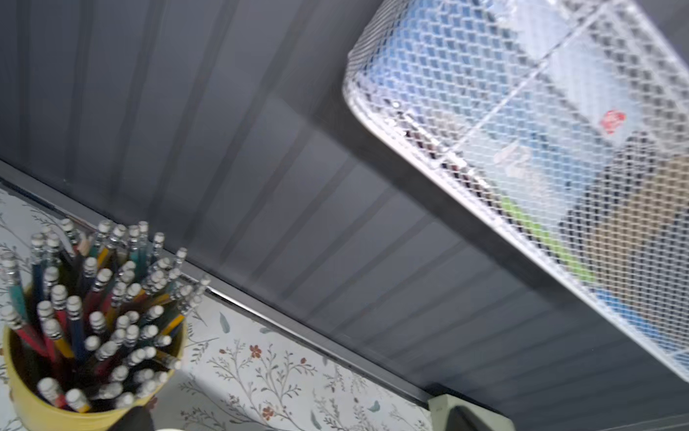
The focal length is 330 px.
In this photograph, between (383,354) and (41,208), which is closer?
(41,208)

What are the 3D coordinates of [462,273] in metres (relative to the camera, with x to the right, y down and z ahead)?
(0.148, 0.071, 0.449)

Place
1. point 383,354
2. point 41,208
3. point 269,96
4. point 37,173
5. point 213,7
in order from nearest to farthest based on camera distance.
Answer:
point 213,7 < point 269,96 < point 41,208 < point 37,173 < point 383,354

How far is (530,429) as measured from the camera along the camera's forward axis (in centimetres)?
69.7

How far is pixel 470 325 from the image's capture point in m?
0.514

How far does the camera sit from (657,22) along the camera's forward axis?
277 mm

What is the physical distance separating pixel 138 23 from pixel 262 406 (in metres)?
0.423

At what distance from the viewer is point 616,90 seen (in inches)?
9.56

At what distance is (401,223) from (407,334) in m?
0.221

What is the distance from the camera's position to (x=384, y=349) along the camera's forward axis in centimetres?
57.5

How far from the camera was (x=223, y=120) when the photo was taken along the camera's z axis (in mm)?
337

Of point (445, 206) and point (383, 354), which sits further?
point (383, 354)

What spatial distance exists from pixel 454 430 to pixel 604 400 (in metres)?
0.684

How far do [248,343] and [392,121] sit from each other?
367mm

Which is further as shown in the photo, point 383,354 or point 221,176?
point 383,354

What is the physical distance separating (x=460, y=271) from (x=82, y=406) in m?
0.411

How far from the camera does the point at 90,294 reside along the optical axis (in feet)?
0.653

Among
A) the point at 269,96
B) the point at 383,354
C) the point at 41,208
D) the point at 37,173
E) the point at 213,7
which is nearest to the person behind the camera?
the point at 213,7

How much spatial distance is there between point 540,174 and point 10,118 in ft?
1.794

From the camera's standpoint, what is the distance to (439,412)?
1.901ft

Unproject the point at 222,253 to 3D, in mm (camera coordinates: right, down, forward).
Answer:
(-181, 53, 461)

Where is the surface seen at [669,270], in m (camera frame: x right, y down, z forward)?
(0.244, 0.041, 0.289)

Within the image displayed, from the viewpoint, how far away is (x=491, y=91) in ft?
0.746
